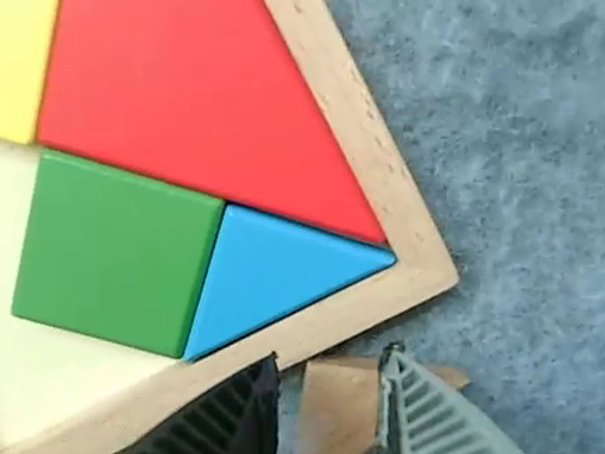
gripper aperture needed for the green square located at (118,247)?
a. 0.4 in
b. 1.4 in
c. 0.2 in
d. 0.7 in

b.

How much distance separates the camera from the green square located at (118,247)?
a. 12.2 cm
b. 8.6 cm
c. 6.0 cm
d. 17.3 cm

a.

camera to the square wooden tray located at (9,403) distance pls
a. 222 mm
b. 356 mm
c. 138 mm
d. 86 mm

c.

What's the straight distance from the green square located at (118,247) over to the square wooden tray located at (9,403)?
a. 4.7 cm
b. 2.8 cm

a.

